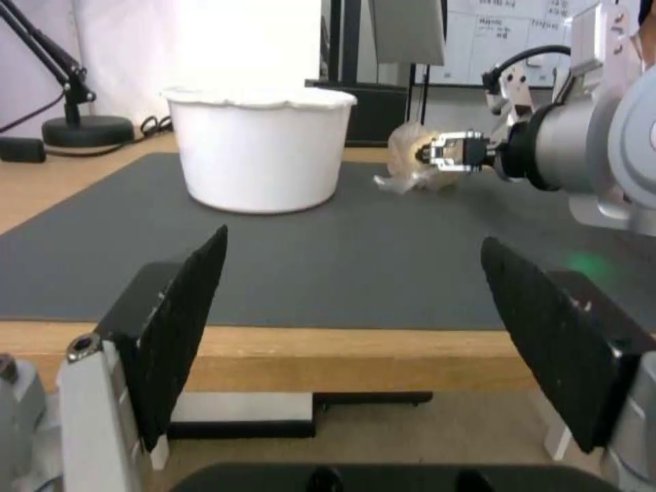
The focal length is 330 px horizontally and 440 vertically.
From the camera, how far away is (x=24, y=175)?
17.76 inches

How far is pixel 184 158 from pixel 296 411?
0.905 m

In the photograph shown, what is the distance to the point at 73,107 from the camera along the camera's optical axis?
0.614 metres

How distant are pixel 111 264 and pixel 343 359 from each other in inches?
8.13

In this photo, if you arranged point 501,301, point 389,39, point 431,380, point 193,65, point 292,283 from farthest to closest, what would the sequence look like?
point 389,39 → point 193,65 → point 292,283 → point 431,380 → point 501,301

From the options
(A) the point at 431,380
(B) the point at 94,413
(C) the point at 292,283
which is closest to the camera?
(B) the point at 94,413

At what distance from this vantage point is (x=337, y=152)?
39.8 cm

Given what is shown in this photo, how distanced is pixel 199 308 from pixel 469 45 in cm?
307.4

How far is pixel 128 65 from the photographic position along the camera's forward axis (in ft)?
2.478

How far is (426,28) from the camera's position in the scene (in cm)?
167.4

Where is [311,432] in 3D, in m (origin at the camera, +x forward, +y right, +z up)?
(1.136, -0.050, -0.475)

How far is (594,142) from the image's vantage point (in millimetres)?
270

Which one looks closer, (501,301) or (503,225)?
(501,301)

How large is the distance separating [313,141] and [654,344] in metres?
0.320

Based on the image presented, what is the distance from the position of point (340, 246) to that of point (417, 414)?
1.082m

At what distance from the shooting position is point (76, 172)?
18.61 inches

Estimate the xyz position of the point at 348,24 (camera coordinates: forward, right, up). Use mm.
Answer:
(877, 59, 443)

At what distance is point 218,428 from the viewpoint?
3.682 ft

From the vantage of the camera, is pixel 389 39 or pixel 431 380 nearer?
pixel 431 380

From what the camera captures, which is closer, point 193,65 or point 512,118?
point 512,118

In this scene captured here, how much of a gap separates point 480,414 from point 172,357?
140.1 cm

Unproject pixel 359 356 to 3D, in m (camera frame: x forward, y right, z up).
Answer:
(0.217, 0.022, -0.053)

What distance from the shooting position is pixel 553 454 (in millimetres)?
1116
